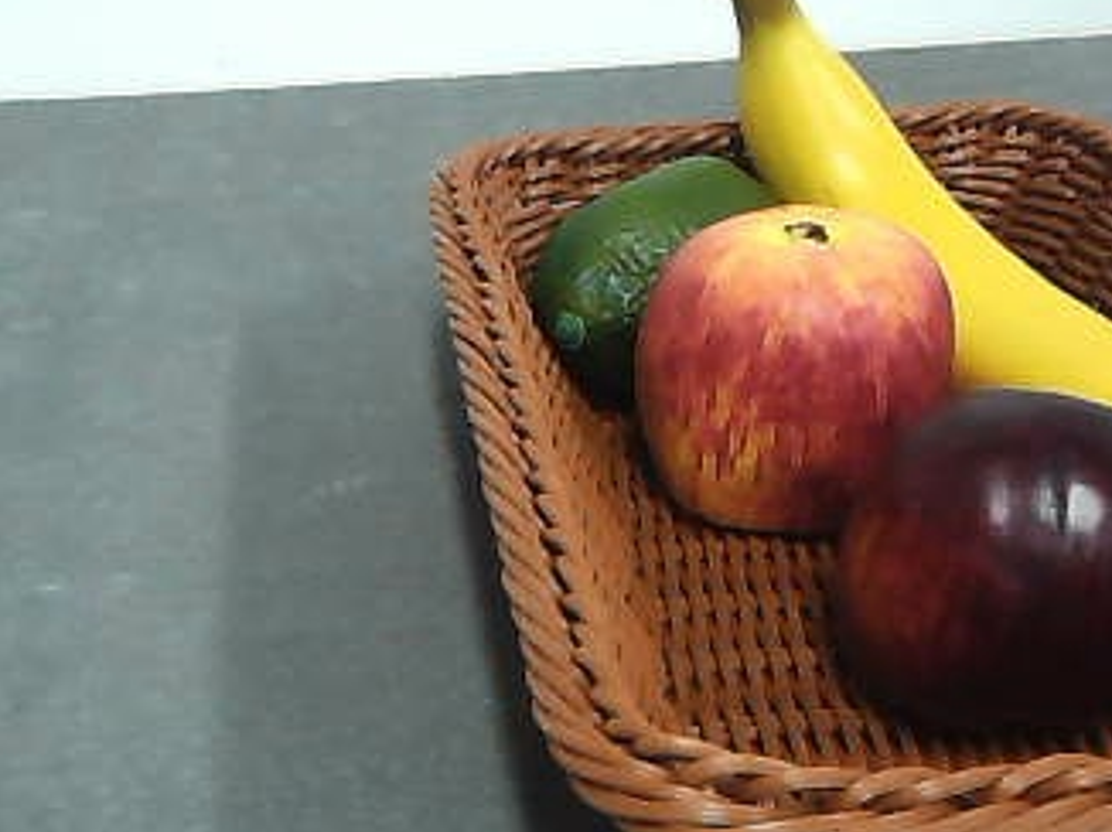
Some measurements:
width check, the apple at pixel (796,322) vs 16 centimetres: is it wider No
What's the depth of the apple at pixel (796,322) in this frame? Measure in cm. About 32.2 centimetres from the camera.
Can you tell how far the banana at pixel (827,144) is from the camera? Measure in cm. Around 40.0 centimetres.
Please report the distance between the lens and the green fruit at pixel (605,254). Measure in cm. I'd say 39.0 centimetres.
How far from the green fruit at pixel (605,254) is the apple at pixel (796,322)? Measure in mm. Close to 80 millimetres.
